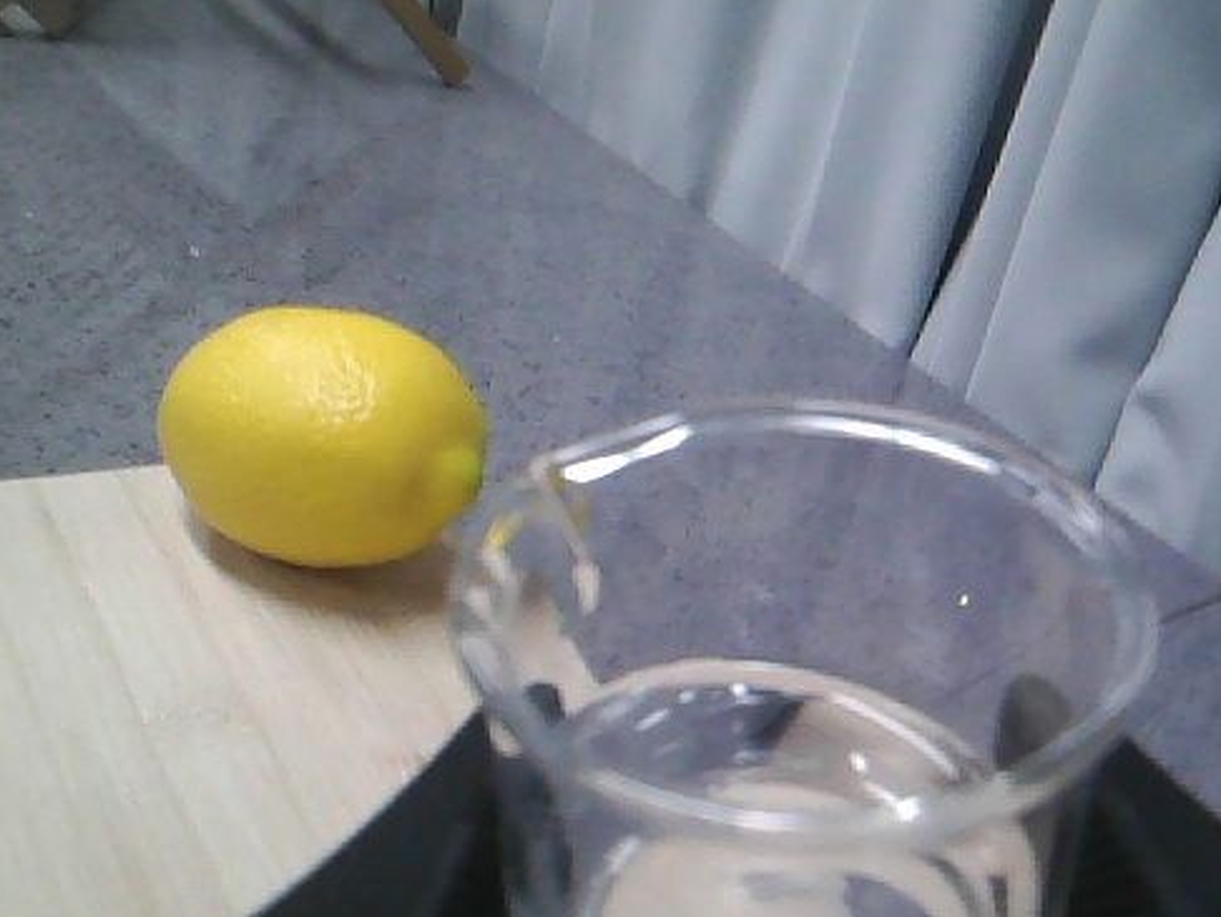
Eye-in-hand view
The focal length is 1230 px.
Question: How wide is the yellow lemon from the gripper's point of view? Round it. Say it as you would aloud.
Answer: Eight centimetres.

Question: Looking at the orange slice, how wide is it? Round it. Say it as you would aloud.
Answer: Not in the image.

